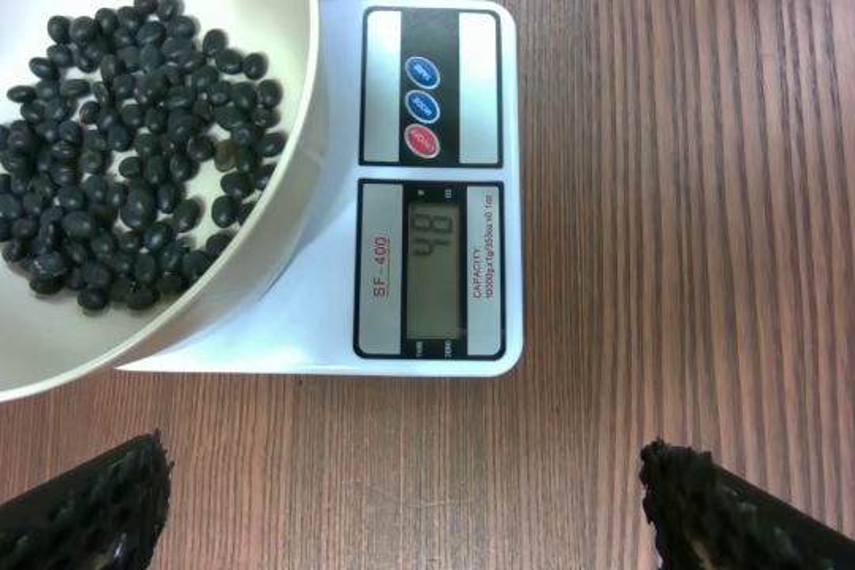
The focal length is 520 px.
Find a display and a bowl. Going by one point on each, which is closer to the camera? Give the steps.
Display: pixel (434, 219), depth ≈ 19.6 cm
Bowl: pixel (8, 342), depth ≈ 16.0 cm
Depths: 16.0 < 19.6
Closer: bowl
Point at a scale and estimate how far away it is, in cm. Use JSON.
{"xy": [391, 301], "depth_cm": 19.1}
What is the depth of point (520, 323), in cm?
19.2
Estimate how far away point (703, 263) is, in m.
0.20
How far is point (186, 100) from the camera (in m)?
0.18
